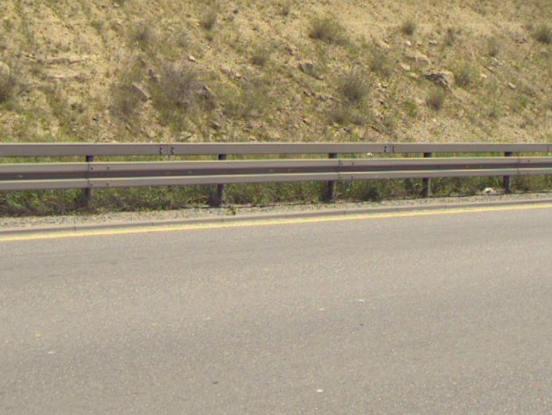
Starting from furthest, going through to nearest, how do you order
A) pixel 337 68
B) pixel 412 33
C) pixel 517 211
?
pixel 412 33, pixel 337 68, pixel 517 211

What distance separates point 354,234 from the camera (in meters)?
9.40

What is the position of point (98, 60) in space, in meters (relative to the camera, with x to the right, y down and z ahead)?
(-3.62, -2.86, 16.36)

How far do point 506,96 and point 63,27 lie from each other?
12403 mm

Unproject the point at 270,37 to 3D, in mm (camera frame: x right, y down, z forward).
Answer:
(-154, -4076, 20303)

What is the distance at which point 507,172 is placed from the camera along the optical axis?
15.3 m

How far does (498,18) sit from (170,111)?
54.2ft

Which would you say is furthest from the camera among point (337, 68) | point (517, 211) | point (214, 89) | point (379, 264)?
point (337, 68)

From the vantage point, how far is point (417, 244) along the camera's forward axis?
8.97 meters

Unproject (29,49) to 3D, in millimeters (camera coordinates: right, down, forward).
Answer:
(-4867, -2966, 15637)

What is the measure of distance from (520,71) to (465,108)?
4418 millimetres

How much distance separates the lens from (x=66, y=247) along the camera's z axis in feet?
26.1

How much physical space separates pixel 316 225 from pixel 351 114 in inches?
351

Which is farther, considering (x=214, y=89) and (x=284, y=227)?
(x=214, y=89)

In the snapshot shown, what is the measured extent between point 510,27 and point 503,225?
19.0m

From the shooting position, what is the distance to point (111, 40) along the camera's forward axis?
684 inches

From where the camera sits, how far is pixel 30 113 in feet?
46.3

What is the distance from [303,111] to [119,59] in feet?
13.6

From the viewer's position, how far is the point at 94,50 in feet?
54.9

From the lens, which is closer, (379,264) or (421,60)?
(379,264)

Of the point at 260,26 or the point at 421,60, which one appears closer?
the point at 260,26

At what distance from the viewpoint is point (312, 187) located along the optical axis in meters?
12.7

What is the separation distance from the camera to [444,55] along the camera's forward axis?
23.7 meters
